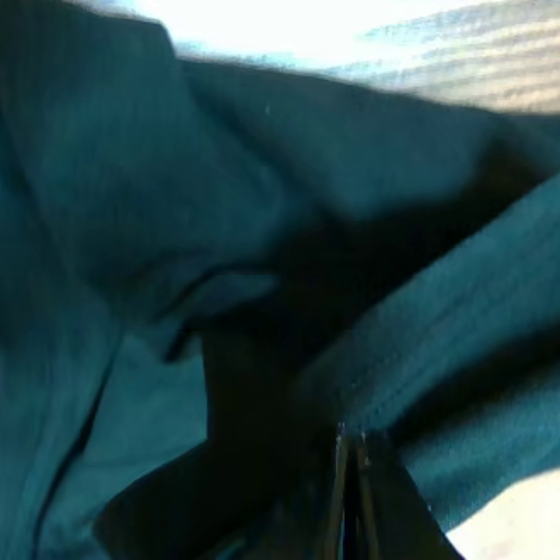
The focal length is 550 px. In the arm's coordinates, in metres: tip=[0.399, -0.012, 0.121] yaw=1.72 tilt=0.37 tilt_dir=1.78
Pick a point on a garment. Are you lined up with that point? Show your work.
Garment: at (277, 253)
Spot straight below the gripper: (228, 217)
Offset right in the picture ≈ 0.017 m
Offset up in the picture ≈ -0.017 m
Picture right, in the arm's axes = (cos(yaw), sin(yaw)) = (cos(1.72), sin(1.72)) = (-0.149, 0.989)
Picture up, in the arm's axes = (-sin(yaw), cos(yaw)) = (-0.989, -0.149)
Move = offset right * picture right + offset up * picture up = 0.017 * (-0.149, 0.989) + (-0.017) * (-0.989, -0.149) = (0.014, 0.019) m
New position = tip + move = (0.399, -0.012) + (0.014, 0.019) = (0.413, 0.007) m
Distance to move = sqrt(0.014^2 + 0.019^2) = 0.024 m
Lined up (within 0.02 m)? 0.024 >= 0.02, so no
